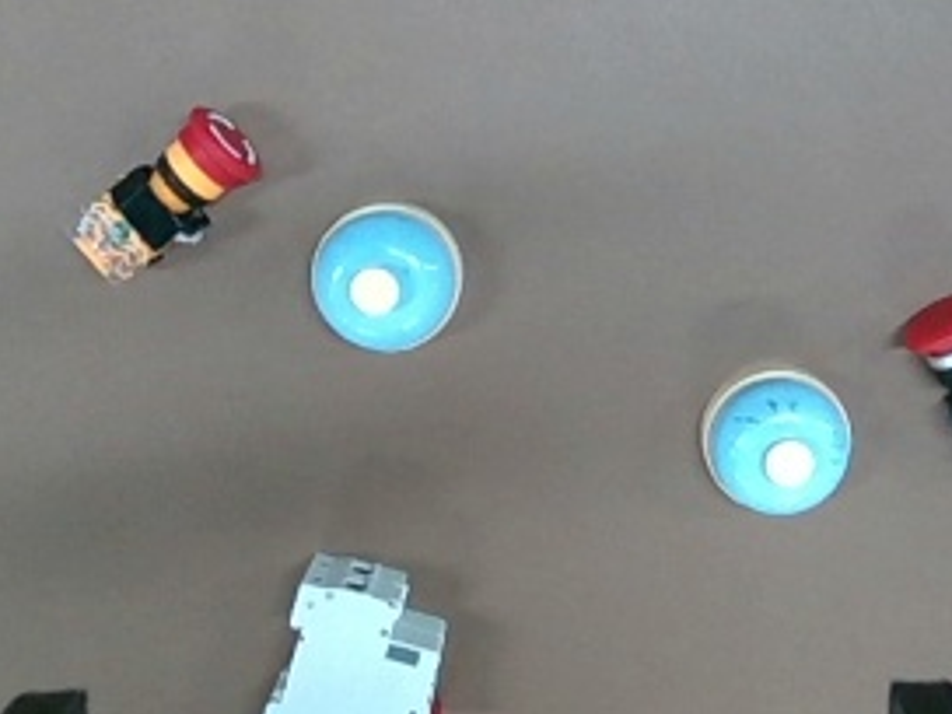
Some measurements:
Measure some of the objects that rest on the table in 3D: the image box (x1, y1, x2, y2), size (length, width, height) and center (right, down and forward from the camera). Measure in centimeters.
1. blue round cap: [312, 203, 462, 354], [5.8, 5.8, 3.9], [-3.5, -3.5, 57.0] cm
2. small toy figure: [70, 105, 262, 280], [8.0, 3.7, 3.0], [-12.6, -6.7, 57.4] cm
3. blue round cap: [700, 371, 854, 514], [5.7, 5.3, 3.8], [12.6, 3.4, 57.6] cm

